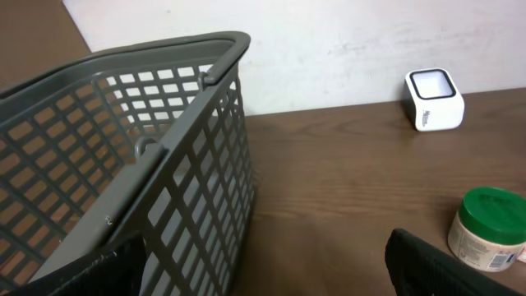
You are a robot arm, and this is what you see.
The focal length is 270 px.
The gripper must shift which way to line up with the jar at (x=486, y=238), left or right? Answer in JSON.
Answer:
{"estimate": "right"}
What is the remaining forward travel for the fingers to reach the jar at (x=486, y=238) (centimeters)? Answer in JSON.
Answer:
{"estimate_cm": 14.6}
